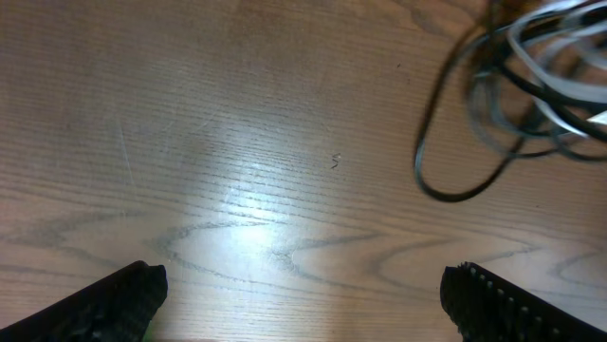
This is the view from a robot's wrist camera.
<question>How far does pixel (526, 136) lie from the point of view of this shot? Use inches.</question>
<answer>About 10.9 inches from the camera.</answer>
<question>For my depth test, please say which of pixel (525, 267) and pixel (211, 149) is the farther object.</question>
<answer>The more distant is pixel (525, 267).</answer>
<question>Need depth of pixel (190, 193) from the camera. Use inches.</question>
<answer>Close to 10.1 inches.</answer>
<question>Work out whether pixel (524, 231) or pixel (416, 155) is the more distant one.</question>
<answer>Pixel (524, 231) is deeper.</answer>
<question>What's the distance from my viewpoint to pixel (124, 260)? Use inches.</question>
<answer>10.9 inches from the camera.</answer>
